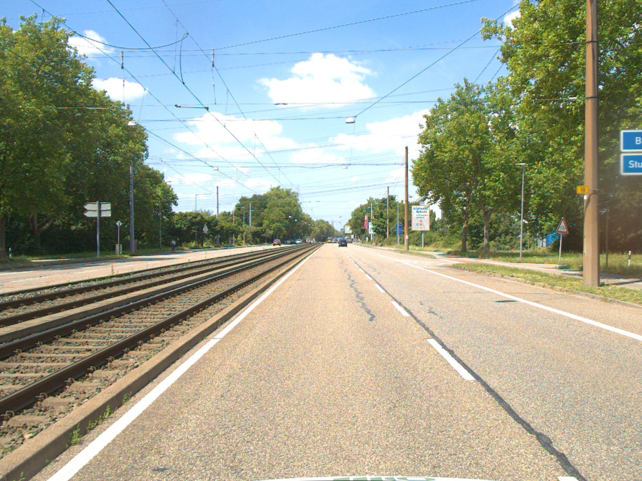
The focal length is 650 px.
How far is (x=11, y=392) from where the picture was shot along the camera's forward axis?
23.5 ft

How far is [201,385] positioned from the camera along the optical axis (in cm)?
679

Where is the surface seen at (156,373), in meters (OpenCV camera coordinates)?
(-1.75, 1.35, 6.98)

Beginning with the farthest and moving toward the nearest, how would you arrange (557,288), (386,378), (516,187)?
(516,187)
(557,288)
(386,378)

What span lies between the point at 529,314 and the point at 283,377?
8101 mm

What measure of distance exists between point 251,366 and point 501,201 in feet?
160

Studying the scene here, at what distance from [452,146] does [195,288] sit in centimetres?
3203

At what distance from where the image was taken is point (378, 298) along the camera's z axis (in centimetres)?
1716

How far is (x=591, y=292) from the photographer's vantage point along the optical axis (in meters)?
18.2

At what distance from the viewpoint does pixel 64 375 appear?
7264mm

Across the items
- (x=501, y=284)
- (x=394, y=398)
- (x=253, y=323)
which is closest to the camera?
(x=394, y=398)

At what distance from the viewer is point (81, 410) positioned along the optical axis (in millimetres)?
5270

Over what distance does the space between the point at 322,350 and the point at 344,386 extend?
7.14 ft

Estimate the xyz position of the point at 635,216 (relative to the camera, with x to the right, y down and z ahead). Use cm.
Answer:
(3052, -224, 6163)

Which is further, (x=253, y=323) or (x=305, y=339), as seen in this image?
(x=253, y=323)

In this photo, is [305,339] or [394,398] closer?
[394,398]

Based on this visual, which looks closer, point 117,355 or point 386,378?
point 386,378

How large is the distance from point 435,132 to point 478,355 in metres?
45.2

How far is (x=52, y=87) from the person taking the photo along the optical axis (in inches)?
1796

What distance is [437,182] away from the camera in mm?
59342

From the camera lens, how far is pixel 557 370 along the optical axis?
7.71 m

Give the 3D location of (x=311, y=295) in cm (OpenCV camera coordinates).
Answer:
(-25, 142, 1774)

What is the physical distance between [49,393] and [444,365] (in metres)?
4.48
